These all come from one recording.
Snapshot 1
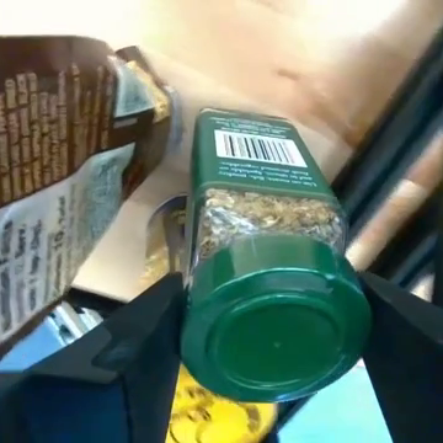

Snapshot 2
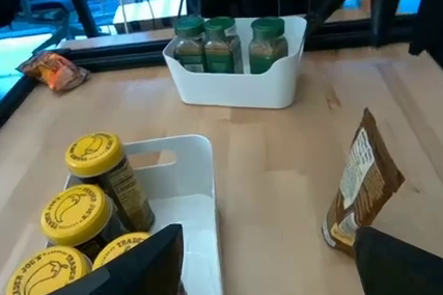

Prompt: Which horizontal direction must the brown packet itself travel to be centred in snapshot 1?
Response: right

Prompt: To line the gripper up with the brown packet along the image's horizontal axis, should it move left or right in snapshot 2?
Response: right

